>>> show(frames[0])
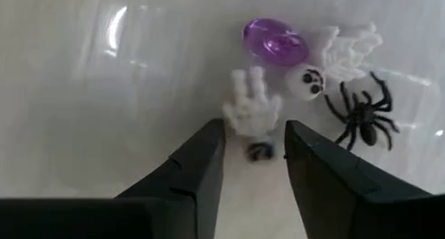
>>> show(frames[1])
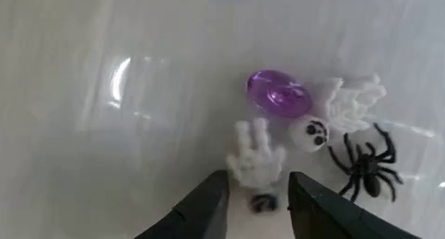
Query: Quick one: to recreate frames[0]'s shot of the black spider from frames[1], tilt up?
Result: no
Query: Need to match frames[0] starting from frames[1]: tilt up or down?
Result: down
